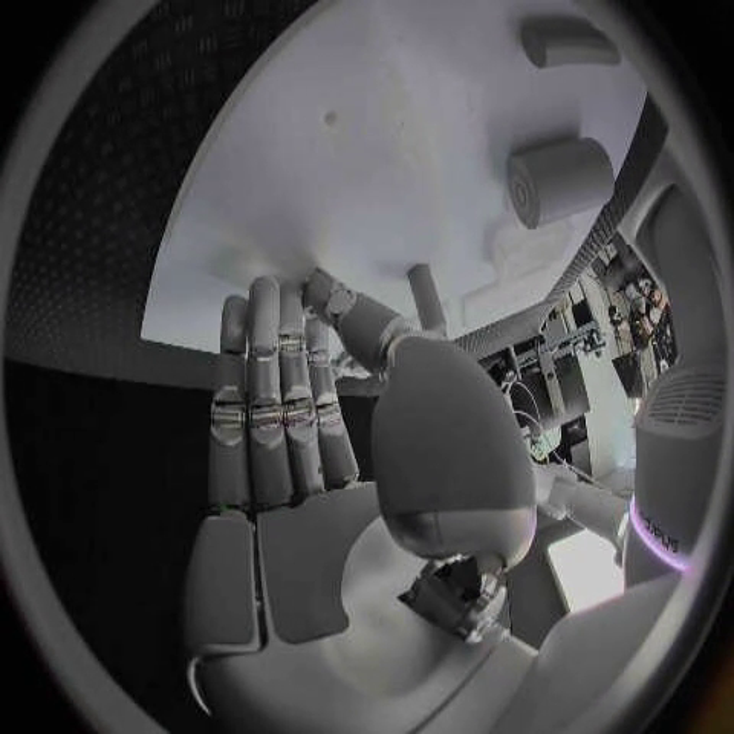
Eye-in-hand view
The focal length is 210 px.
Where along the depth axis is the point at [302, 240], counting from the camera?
9.7 centimeters
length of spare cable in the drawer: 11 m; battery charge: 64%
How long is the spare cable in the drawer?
11 m
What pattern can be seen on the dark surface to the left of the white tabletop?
It has a repeating pattern of small, lighter dots or marks.
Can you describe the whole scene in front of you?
A grey robotic hand with jointed fingers reaches toward a white tabletop, seen through a round fisheye view. A few cylinder-shaped objects rest on the table. On the right are part of a robot with a glowing purple strip and a cluttered background with cables and equipment.
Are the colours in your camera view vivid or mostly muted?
Mostly muted and greyish.
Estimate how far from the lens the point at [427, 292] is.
12.3 centimeters
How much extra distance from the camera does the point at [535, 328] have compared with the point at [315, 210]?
39.6 centimeters
